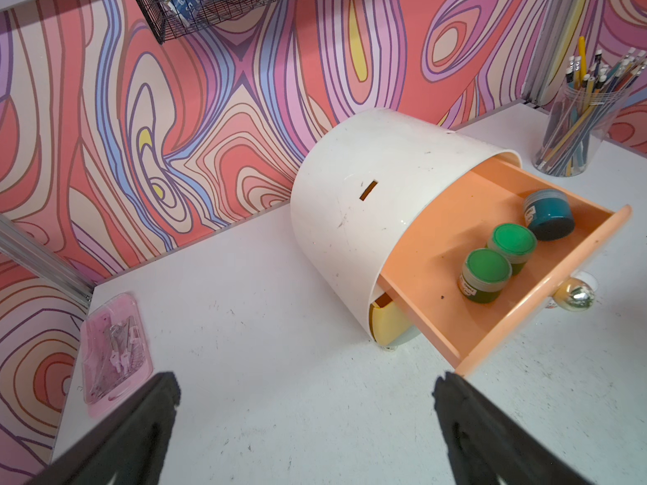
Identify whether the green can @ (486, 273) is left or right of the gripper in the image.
right
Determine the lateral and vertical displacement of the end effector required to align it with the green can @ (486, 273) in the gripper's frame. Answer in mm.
right 149 / down 43
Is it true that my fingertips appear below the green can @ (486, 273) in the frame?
yes
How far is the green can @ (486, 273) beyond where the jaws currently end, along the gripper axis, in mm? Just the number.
127
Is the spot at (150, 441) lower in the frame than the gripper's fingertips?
yes
